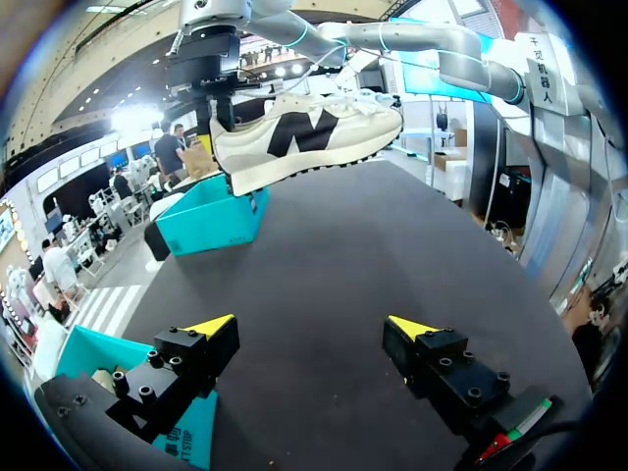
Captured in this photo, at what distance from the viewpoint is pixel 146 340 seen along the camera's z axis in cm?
30.7

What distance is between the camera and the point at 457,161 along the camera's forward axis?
62.92 inches

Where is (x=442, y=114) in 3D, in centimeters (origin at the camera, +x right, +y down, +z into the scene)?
(208.4, -202.4, 238.5)

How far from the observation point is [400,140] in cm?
432.4

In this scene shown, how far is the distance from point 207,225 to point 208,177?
1737 millimetres

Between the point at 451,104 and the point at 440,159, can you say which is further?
the point at 451,104

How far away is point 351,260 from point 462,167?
197.1cm

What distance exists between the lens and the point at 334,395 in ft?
0.704

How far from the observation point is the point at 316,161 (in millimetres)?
255

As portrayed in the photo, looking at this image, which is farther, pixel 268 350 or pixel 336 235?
pixel 336 235

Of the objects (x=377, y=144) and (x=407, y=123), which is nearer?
(x=377, y=144)

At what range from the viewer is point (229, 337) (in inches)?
3.70

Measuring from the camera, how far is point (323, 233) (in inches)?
21.53

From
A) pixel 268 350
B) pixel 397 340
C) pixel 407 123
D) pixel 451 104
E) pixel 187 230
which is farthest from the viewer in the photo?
pixel 407 123

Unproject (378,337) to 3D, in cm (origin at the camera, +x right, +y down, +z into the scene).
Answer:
(10.0, 14.6, 27.9)

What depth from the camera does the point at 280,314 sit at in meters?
0.348

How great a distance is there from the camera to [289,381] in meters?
0.242

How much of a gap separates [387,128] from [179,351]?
30.7 centimetres

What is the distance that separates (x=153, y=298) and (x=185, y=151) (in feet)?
6.534

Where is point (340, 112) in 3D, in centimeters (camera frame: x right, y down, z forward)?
(3.7, -17.0, 23.7)

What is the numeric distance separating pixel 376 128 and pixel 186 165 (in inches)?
89.82

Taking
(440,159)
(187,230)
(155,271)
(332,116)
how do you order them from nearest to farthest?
(332,116)
(187,230)
(155,271)
(440,159)

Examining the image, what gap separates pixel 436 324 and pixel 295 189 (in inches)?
29.22
